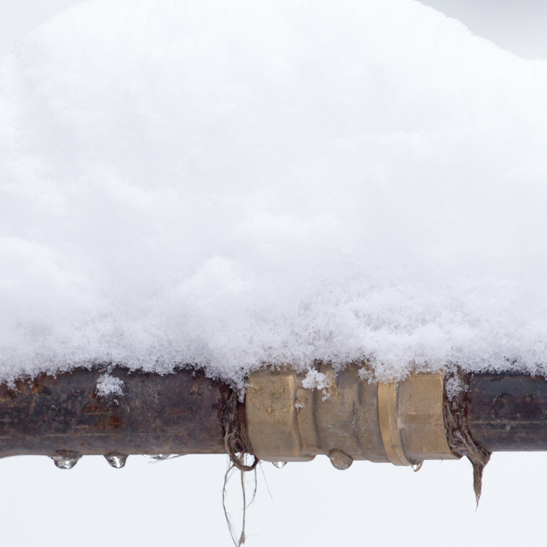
Operator: Check: the brass coupling nut nearer than 19cm to camera? (yes/no)
Robot: no
Operator: Is the snow cap less than 24cm out from the lens? (yes/no)
Robot: no
Operator: Q: distance between the point at (79, 182) and the brass coupling nut at (346, 418)?
Robot: 9.1cm
Operator: How far does the point at (79, 182) lie from the point of view of this shot?
Robot: 43.7cm
Operator: Could you estimate how far the point at (6, 94) is from the camera?
Robot: 45.1cm
